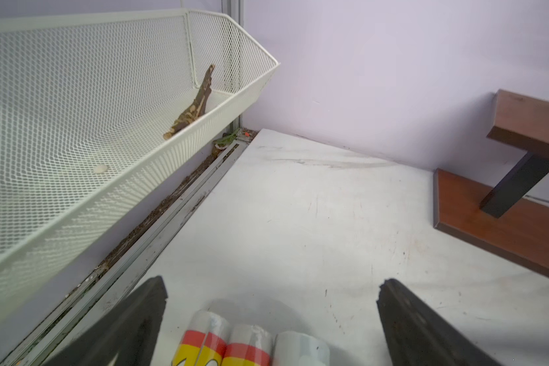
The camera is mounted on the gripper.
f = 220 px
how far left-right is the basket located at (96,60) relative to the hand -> 16.7 cm left
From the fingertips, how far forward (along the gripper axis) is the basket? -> 16.5 cm
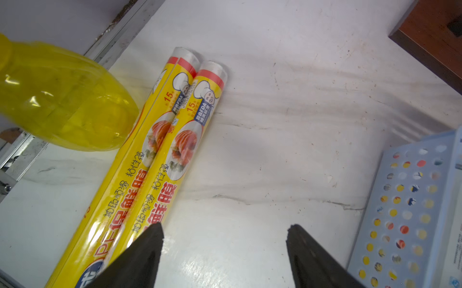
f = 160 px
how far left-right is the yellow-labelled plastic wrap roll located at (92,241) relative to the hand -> 13.7 cm left
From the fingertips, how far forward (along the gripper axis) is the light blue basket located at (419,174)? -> 7.8 cm
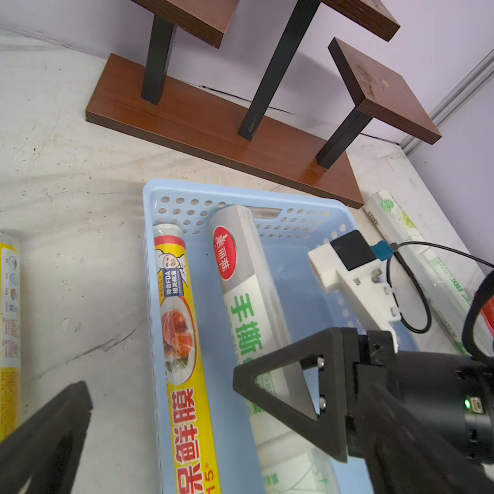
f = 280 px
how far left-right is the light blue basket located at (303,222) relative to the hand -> 9.7 cm right
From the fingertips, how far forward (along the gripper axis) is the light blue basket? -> 26.5 cm
